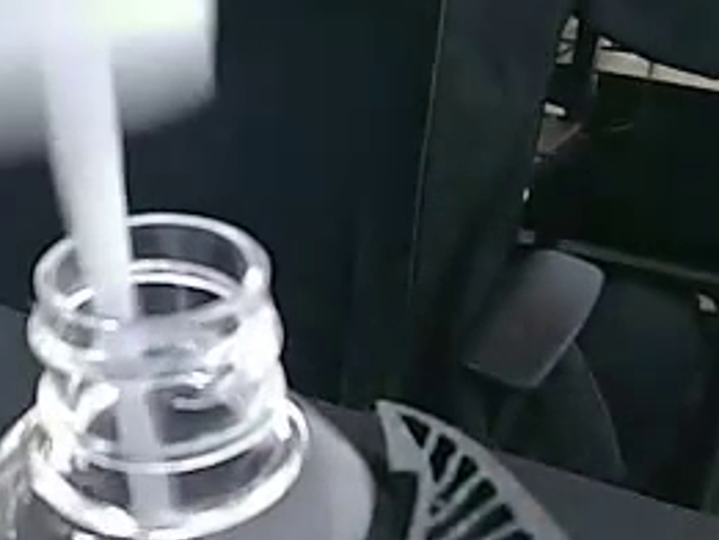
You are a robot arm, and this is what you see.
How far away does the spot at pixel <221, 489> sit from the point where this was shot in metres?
0.108
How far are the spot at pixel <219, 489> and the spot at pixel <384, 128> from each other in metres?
0.601
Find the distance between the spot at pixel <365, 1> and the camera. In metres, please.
0.663
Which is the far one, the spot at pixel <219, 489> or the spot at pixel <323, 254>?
spot at pixel <323, 254>
